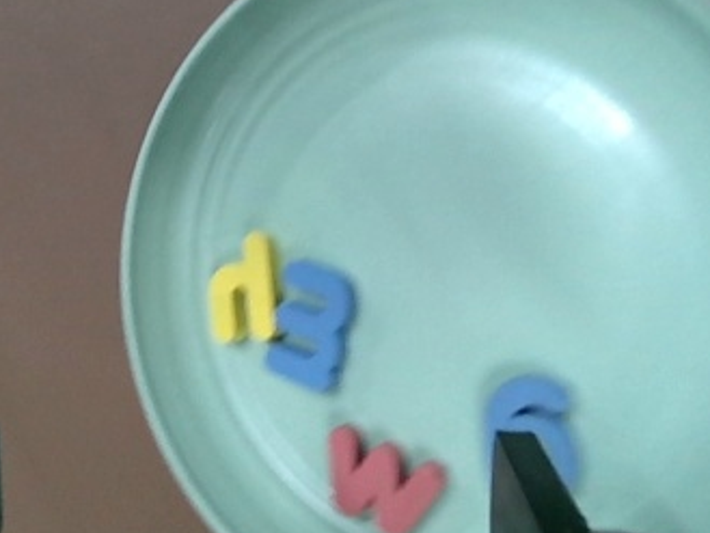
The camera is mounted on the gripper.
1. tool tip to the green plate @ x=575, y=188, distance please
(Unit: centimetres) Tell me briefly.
approx 12.0 cm
